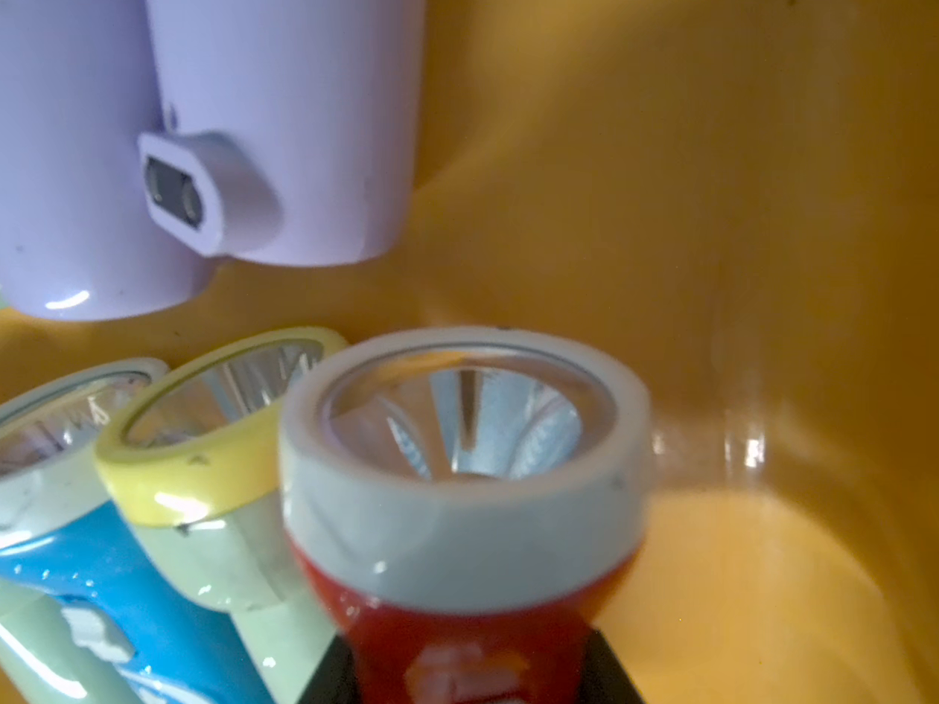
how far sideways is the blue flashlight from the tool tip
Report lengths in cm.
left: 7.7
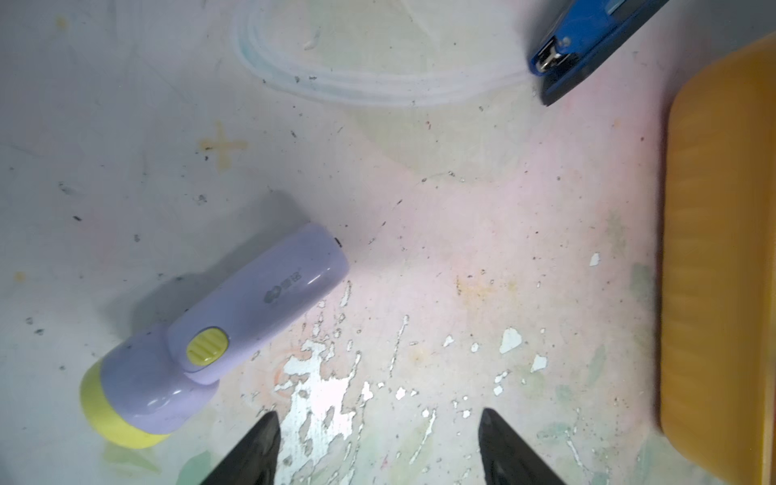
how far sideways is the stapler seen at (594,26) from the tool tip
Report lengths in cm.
right: 13.7
